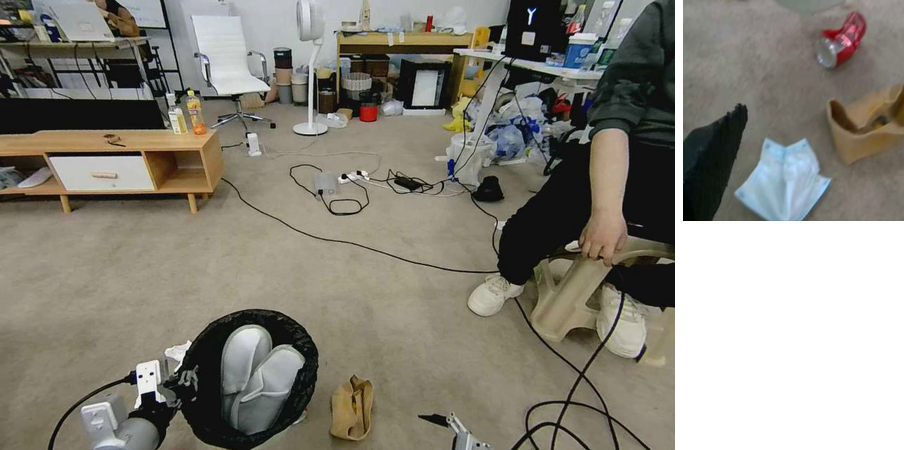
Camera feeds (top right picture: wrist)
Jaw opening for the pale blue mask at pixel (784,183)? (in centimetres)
I'd say 10.1 centimetres.
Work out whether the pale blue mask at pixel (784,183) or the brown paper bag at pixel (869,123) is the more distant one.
The brown paper bag, it's more distant.
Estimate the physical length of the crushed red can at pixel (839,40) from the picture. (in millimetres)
It's 134 millimetres long.
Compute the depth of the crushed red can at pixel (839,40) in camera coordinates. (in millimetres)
It's about 457 millimetres away.
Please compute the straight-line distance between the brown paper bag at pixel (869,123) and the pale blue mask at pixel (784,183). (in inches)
Estimated: 6.6 inches.
